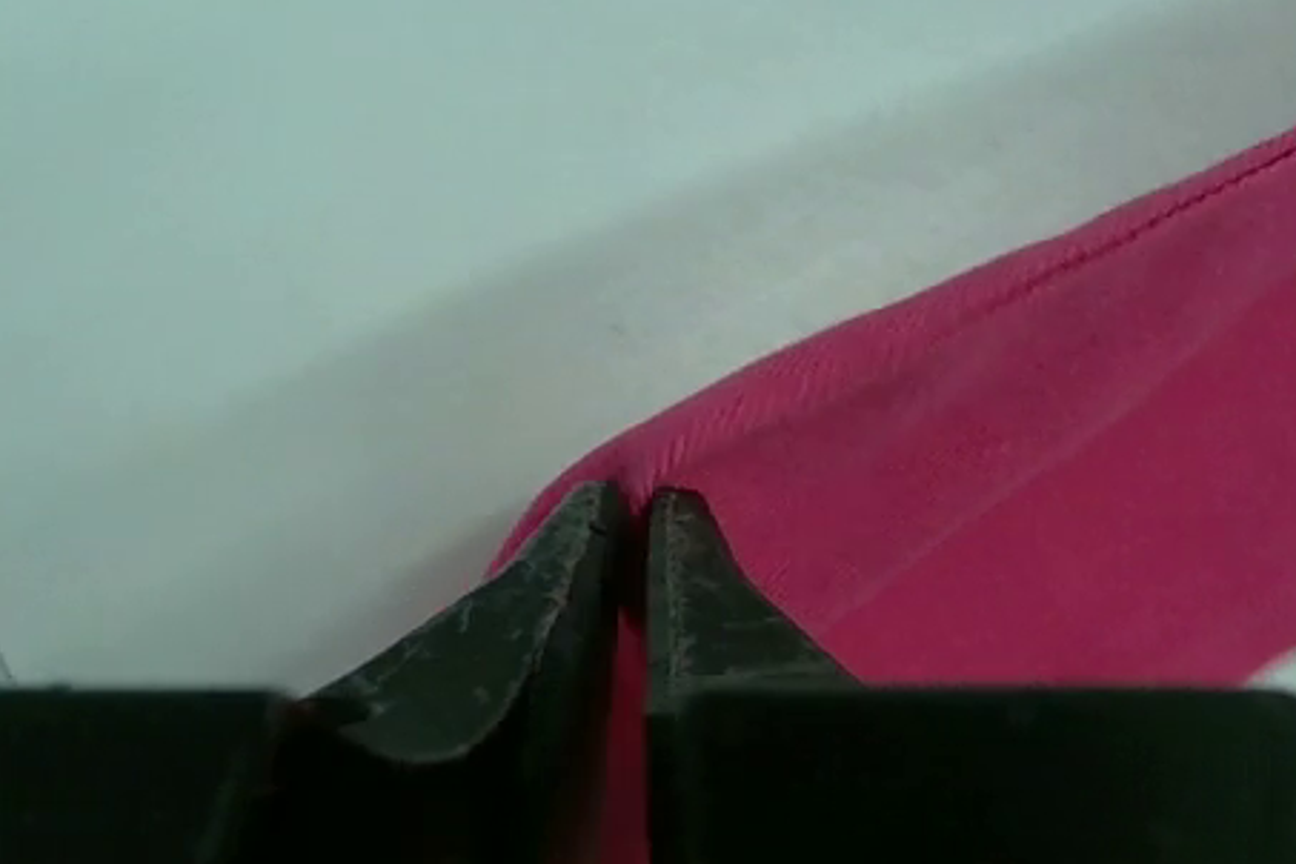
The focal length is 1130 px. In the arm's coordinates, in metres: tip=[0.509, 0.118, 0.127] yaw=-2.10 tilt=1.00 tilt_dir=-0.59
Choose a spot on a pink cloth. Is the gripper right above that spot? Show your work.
Pink cloth: pixel (1157, 407)
Where the gripper would land: (611, 513)
Gap right in the picture ~ 0.123 m
Gap up in the picture ~ 0.025 m
Picture right, in the arm's axes = (cos(yaw), sin(yaw)) = (cos(-2.10), sin(-2.10)) = (-0.505, -0.863)
Picture up, in the arm's axes = (-sin(yaw), cos(yaw)) = (0.863, -0.505)
Move = gap right * picture right + gap up * picture up = 0.123 * (-0.505, -0.863) + 0.025 * (0.863, -0.505) = (-0.041, -0.119) m
Goal = tip + move = (0.509, 0.118) + (-0.041, -0.119) = (0.468, -0.001) m
Distance to move = sqrt((-0.041)**2 + (-0.119)**2) = 0.126 m
Lined up (within 0.02 m)? 0.126 >= 0.02, so no
